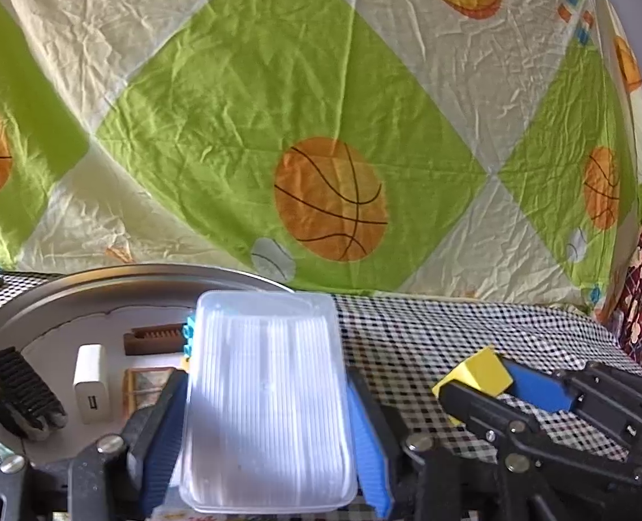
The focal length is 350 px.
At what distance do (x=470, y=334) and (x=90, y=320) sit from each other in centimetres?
45.8

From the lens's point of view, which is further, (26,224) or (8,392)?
(26,224)

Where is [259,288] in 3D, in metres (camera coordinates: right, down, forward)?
(-0.059, 0.027, 0.325)

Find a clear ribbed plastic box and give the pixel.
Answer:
(269, 401)

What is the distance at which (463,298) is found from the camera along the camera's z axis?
1.770 feet

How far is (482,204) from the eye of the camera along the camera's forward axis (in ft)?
1.57

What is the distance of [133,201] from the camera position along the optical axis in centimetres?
39.8

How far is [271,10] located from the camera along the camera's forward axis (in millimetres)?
337

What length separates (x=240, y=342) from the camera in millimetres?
112

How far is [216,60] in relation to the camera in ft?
1.12

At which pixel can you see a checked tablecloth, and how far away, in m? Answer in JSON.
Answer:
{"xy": [416, 333], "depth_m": 0.413}

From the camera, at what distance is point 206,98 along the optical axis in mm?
361

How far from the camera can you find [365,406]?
9.3 centimetres

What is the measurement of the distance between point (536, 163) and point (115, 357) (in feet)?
2.06

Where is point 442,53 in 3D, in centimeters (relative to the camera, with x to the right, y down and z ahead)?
(17.8, -28.3, 39.5)

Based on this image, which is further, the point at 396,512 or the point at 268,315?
the point at 268,315

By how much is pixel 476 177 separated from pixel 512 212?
3.71 inches

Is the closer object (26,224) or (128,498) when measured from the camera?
(128,498)

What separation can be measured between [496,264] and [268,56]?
0.45 meters
